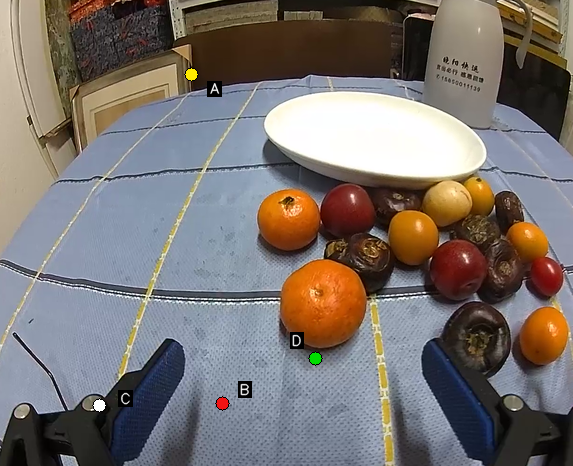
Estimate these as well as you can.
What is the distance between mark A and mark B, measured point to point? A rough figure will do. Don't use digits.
one hundred twenty-five centimetres
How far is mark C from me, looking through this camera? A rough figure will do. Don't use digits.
six centimetres
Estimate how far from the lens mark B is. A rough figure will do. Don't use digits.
thirteen centimetres
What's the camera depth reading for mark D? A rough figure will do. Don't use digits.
fifteen centimetres
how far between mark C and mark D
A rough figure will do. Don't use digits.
twelve centimetres
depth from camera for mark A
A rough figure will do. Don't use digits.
one hundred five centimetres
